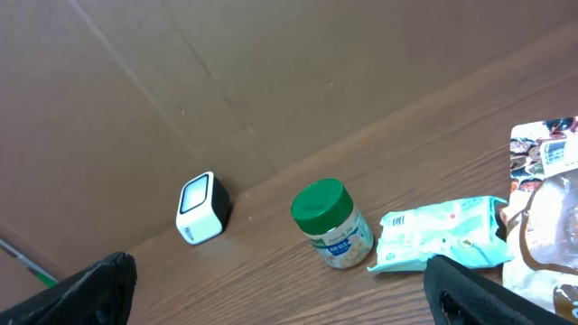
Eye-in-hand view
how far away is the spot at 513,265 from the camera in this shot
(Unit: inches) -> 8.6 in.
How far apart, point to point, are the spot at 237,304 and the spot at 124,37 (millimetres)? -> 520 mm.
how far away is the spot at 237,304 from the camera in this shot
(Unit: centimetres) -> 38.1 cm.
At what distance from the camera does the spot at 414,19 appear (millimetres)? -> 514 mm.
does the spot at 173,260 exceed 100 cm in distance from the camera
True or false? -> False.
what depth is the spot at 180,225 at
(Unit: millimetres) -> 575 mm.
